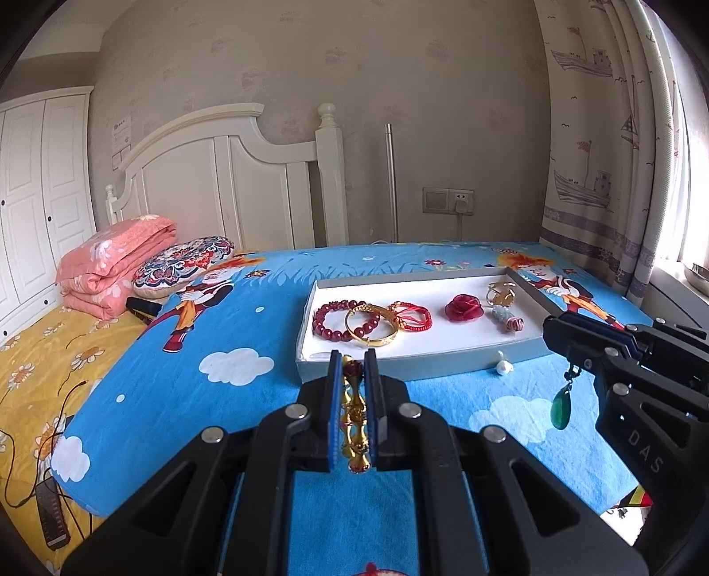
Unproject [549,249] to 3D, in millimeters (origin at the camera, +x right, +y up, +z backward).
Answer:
(493, 107, -556)

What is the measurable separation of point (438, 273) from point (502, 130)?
2.333 ft

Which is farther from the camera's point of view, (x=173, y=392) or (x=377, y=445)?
(x=173, y=392)

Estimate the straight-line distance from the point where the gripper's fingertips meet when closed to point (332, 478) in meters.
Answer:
0.094

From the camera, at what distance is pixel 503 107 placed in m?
0.654

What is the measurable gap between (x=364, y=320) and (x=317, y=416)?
248 mm

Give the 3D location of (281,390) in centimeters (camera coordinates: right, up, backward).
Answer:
(-6.5, -8.9, -23.0)

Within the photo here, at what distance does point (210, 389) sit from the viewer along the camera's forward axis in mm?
230

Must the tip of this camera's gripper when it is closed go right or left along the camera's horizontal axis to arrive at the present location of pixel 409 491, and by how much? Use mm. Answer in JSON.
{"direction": "right", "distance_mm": 36}

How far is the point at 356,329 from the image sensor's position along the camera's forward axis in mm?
291

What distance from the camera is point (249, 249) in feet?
3.396

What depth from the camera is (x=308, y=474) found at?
15.5 centimetres

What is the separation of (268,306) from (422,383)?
244mm

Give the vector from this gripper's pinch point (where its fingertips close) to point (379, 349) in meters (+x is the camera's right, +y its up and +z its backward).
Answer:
(0.026, -0.024, -0.143)

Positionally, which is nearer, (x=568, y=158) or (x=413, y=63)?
(x=568, y=158)

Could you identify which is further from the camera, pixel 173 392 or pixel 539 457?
pixel 173 392

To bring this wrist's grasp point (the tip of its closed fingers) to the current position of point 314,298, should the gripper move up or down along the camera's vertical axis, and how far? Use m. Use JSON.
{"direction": "up", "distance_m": 0.026}

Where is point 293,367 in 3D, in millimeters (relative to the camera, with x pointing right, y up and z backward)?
(-60, -75, -258)

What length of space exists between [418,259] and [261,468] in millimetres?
490

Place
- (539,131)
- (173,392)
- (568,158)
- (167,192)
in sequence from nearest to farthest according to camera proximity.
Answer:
(173,392), (568,158), (539,131), (167,192)

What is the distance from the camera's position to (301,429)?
7.0 centimetres

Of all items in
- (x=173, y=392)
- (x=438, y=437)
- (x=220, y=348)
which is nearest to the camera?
(x=438, y=437)

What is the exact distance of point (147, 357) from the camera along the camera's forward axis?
0.888 feet

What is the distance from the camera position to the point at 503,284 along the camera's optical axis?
1.159ft

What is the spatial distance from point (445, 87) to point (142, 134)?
4.889ft

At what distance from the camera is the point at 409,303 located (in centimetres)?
34.2

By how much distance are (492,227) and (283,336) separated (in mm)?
824
